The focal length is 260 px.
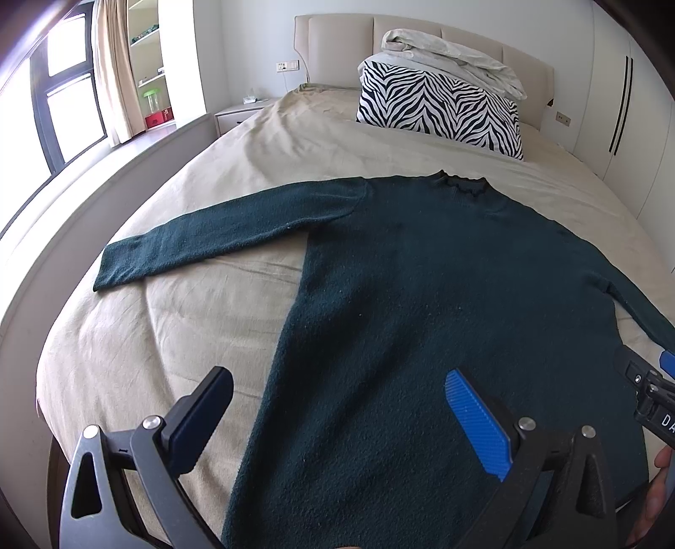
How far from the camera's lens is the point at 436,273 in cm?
28.1

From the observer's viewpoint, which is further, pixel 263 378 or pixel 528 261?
pixel 528 261

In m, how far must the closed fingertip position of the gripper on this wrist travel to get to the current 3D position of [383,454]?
0.097

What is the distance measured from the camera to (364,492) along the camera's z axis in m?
0.144

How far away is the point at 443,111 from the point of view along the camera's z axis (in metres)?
0.642

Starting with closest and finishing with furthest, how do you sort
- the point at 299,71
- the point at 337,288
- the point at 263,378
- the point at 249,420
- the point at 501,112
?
the point at 249,420
the point at 263,378
the point at 337,288
the point at 501,112
the point at 299,71

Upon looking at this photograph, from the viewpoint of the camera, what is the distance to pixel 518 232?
340 millimetres

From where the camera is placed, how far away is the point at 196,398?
0.263ft

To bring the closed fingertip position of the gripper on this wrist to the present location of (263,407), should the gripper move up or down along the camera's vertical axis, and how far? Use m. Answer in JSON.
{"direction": "down", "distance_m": 0.053}

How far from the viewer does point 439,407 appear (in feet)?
0.613

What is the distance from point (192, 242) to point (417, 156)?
0.496 metres

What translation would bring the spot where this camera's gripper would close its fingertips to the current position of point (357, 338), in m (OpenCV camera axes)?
(0.018, 0.006, 0.098)

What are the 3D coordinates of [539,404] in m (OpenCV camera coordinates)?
(0.195, 0.108, 0.176)

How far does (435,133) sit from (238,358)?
85.4cm

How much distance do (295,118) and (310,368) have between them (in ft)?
2.806

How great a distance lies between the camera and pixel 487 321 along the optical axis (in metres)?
0.241

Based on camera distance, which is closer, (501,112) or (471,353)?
(471,353)

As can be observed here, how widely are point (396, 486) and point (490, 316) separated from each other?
194 mm

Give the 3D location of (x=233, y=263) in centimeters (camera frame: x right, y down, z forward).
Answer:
(-12.1, -3.4, 28.2)

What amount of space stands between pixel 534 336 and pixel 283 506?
292mm

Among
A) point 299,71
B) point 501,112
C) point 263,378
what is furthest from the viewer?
point 299,71

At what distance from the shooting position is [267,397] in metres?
0.184

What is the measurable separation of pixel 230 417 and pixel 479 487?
210 mm

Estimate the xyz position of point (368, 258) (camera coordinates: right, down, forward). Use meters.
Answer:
(0.035, -0.039, 0.291)

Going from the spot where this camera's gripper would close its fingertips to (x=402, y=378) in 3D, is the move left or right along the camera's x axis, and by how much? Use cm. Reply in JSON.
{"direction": "right", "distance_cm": 5.4}

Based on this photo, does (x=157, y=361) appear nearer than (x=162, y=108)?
Yes

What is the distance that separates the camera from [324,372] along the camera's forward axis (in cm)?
20.6
